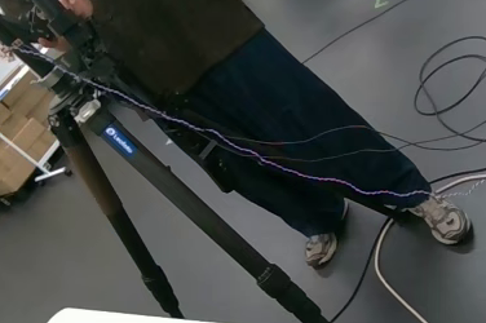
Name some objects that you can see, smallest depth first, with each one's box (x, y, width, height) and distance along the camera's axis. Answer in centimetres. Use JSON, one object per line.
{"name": "gray sneaker", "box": [408, 195, 64, 50], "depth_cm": 147.5}
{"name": "gray sneaker", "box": [305, 200, 44, 69], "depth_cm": 174.2}
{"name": "cardboard box", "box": [28, 88, 25, 40], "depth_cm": 429.7}
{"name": "cardboard box", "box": [27, 129, 29, 33], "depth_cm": 431.7}

